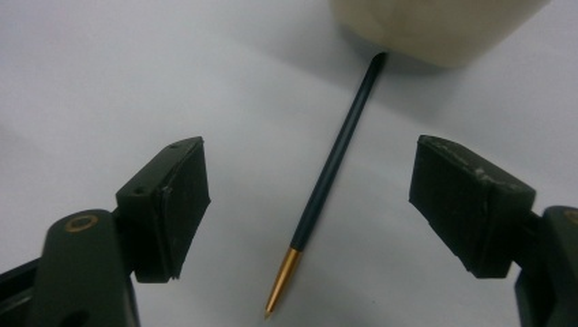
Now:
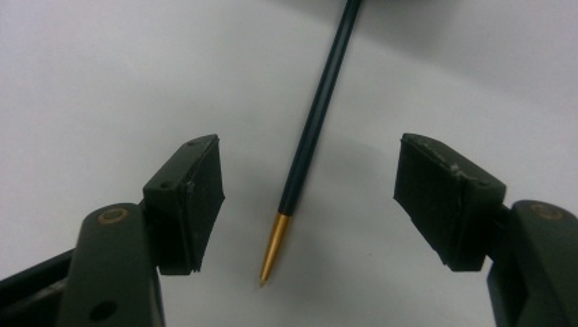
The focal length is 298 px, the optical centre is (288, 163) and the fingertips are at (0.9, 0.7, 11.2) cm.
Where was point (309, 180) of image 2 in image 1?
[325, 213]
